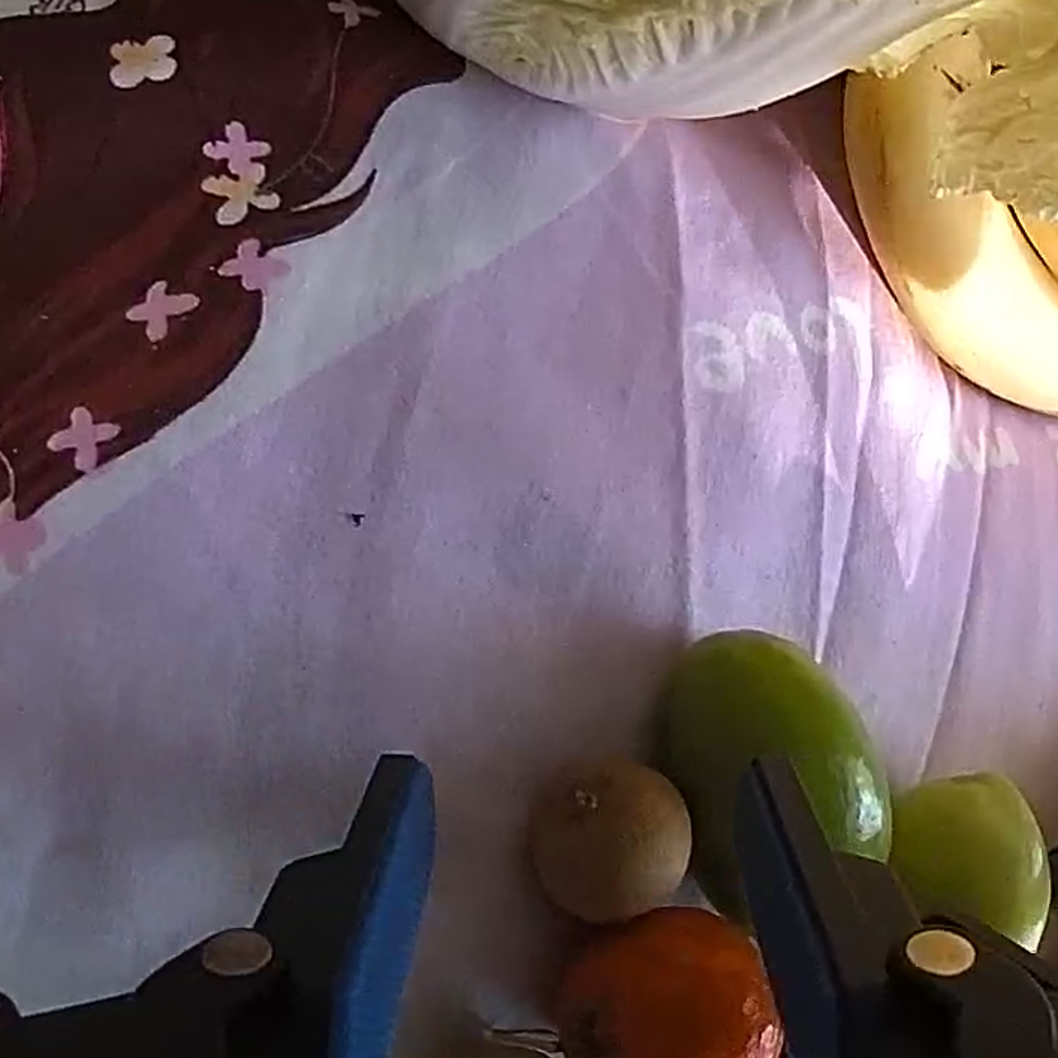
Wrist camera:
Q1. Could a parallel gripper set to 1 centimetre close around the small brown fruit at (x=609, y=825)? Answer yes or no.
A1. no

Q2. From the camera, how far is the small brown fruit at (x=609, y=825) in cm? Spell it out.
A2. thirteen centimetres

